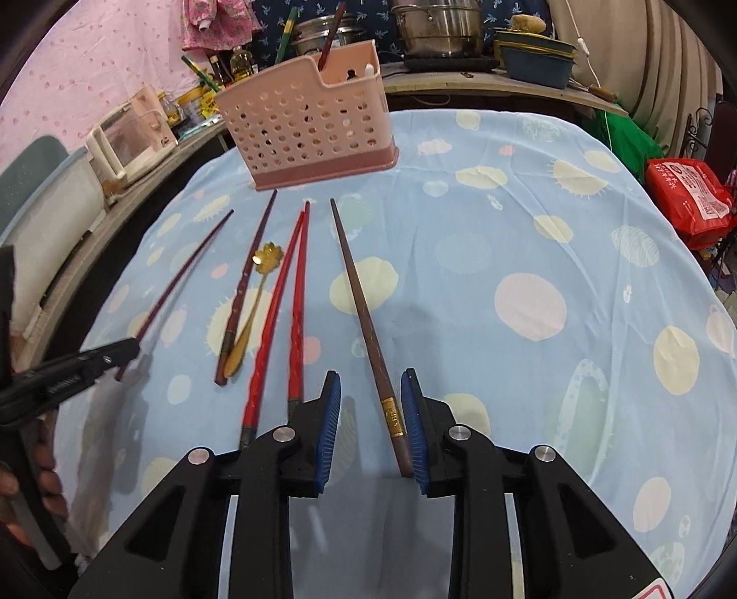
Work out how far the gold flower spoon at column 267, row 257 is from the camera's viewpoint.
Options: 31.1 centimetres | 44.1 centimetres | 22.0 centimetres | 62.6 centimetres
22.0 centimetres

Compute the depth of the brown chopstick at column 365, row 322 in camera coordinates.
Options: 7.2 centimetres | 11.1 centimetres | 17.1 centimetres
17.1 centimetres

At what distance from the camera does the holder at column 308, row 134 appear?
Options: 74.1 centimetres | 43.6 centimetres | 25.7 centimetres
25.7 centimetres

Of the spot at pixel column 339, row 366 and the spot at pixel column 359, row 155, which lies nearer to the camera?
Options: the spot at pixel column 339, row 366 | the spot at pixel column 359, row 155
the spot at pixel column 339, row 366

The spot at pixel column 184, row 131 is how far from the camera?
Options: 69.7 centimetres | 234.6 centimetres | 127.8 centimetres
69.7 centimetres

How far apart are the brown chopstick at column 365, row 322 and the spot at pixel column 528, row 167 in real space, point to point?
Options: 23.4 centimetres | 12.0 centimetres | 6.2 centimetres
23.4 centimetres

